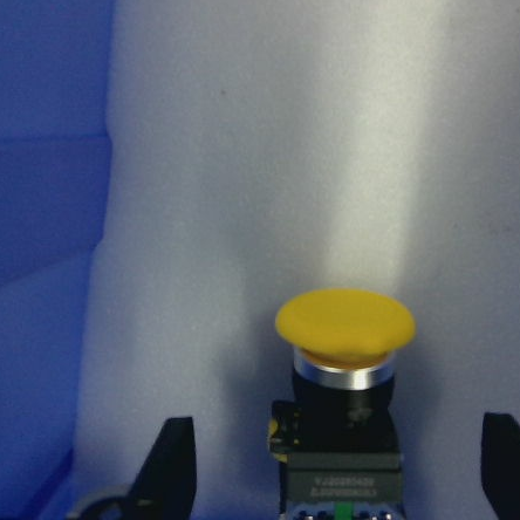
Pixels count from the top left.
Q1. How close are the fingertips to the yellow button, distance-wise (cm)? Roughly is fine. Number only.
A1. 4

